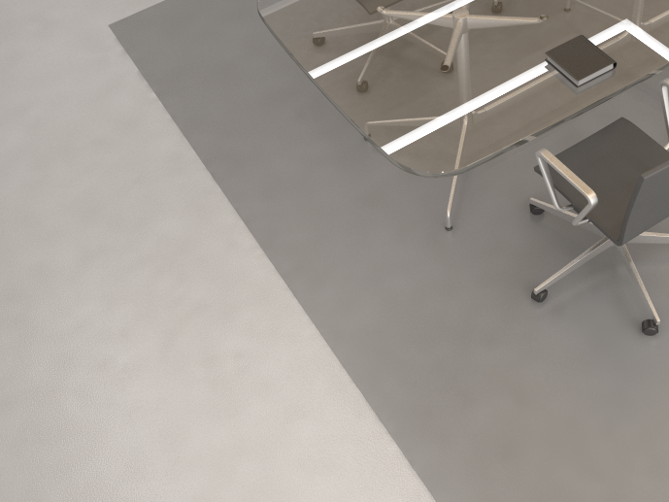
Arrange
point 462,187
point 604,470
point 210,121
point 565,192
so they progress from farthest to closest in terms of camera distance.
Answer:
1. point 210,121
2. point 462,187
3. point 565,192
4. point 604,470

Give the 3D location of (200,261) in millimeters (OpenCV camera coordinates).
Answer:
(-545, 43, 3563)

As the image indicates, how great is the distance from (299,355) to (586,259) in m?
1.13

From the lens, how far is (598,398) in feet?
9.49

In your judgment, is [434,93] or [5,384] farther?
[5,384]

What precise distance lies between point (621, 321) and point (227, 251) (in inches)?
62.4

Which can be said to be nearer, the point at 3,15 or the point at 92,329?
the point at 92,329

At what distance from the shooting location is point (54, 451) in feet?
10.3

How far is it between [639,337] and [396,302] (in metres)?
0.90

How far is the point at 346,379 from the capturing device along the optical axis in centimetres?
311

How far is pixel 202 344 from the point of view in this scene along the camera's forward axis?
10.9ft

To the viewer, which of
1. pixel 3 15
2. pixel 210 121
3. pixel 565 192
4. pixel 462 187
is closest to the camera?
pixel 565 192

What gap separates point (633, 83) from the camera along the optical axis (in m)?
2.79

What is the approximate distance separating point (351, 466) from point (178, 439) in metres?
0.63

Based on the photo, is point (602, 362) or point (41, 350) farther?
point (41, 350)

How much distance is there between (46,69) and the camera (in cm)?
452

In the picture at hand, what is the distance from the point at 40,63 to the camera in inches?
179

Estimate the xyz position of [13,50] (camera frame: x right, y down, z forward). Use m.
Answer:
(-1.70, -1.06, 4.67)

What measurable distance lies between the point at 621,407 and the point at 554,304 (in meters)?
0.47

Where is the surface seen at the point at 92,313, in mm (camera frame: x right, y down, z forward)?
(-956, 246, 3490)

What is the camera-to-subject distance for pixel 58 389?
10.8 ft

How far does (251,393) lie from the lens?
314cm

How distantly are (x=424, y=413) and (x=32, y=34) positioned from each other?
10.3 feet
